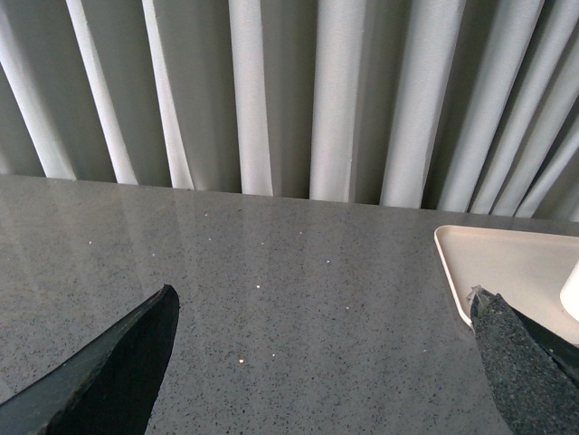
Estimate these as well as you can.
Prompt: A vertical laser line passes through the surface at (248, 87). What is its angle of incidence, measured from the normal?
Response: 83 degrees

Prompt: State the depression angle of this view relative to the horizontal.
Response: 31 degrees

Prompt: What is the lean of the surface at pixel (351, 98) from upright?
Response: 5 degrees

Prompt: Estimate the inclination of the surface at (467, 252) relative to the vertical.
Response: 90 degrees

